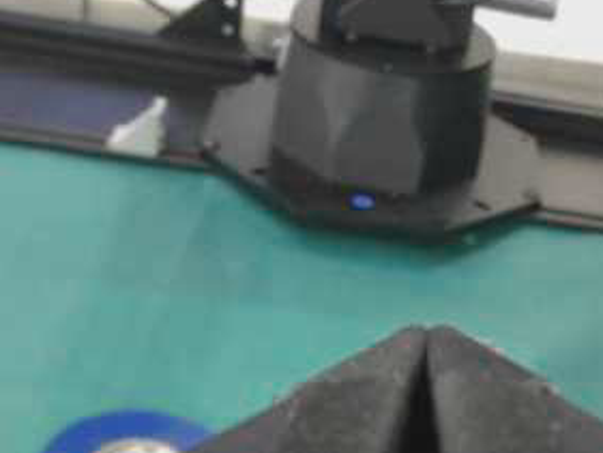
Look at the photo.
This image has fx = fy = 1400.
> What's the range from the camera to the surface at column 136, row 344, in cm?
64.3 cm
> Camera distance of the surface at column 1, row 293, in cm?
66.6 cm
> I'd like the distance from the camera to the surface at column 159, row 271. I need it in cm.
70.1 cm
